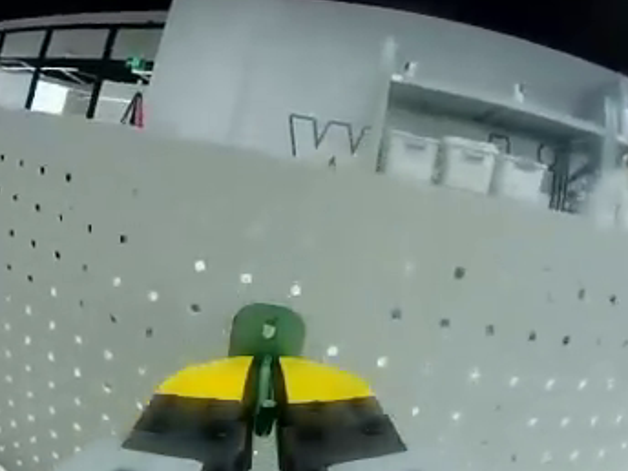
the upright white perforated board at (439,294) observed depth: 18.4 centimeters
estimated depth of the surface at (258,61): 265.4 centimeters
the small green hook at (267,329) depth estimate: 12.5 centimeters
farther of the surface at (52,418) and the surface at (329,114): the surface at (329,114)
